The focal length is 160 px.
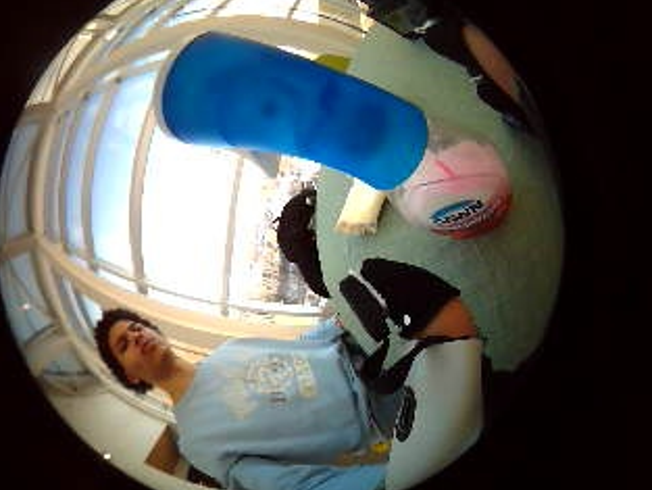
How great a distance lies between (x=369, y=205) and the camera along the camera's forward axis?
0.913 feet

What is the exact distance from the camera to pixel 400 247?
0.25 meters

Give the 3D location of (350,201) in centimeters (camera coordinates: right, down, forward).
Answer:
(5.2, -8.6, 31.9)

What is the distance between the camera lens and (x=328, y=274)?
474 millimetres

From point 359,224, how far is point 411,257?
0.11 meters

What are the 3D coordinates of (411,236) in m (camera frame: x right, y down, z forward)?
(0.126, -0.011, 0.230)

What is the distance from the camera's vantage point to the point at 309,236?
0.92 meters

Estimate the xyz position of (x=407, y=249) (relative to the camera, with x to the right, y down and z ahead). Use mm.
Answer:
(122, 7, 235)

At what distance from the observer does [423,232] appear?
211 millimetres

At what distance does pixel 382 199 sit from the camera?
0.27 meters

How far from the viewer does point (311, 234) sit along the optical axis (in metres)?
0.92

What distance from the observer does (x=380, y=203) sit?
0.891ft

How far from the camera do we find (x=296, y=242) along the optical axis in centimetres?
90.2
